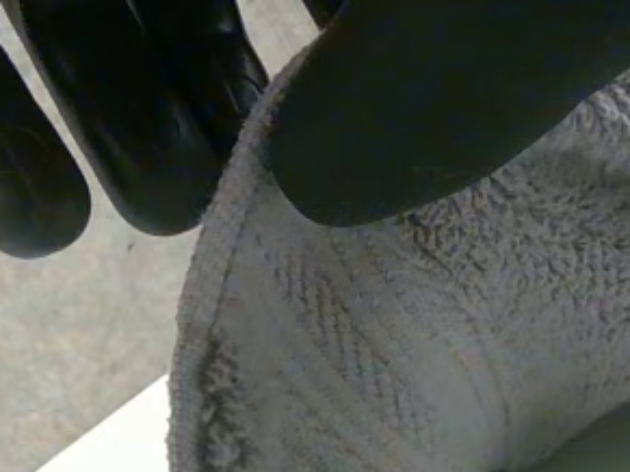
Estimate depth: the point at 96,334.
65.8cm
How far does the camera sit from the point at 92,377?
66.0cm
If I'm looking through this camera, how far away is the point at 33,453?
65.0cm
